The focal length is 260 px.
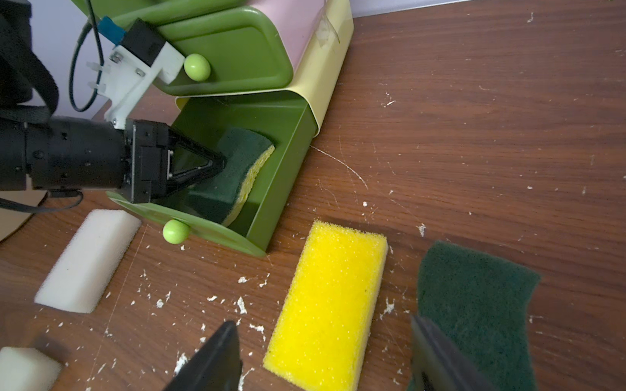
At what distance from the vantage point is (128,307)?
302 mm

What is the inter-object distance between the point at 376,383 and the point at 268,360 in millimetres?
83

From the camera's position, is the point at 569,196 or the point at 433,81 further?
the point at 433,81

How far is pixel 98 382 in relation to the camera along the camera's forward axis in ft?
0.872

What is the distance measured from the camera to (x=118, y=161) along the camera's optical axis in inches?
9.00

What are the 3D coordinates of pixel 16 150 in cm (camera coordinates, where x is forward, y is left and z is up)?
(18.9, 21.8, 3.1)

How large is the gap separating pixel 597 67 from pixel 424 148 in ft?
0.666

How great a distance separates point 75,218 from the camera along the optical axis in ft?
1.400

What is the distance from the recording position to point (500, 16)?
0.355 meters

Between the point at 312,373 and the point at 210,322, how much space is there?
12.5 centimetres

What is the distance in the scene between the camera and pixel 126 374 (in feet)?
0.854

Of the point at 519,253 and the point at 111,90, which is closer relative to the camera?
the point at 519,253

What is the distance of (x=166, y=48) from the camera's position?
23.8 centimetres

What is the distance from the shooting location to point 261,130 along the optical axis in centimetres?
35.3

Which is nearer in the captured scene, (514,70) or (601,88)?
(601,88)

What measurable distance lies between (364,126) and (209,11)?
0.654ft

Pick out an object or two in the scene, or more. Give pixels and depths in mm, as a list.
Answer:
- wooden tabletop [493,117]: 280 mm
- yellow sponge block [339,267]: 222 mm

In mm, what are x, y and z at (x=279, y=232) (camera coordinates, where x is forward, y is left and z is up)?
(286, 36, -38)
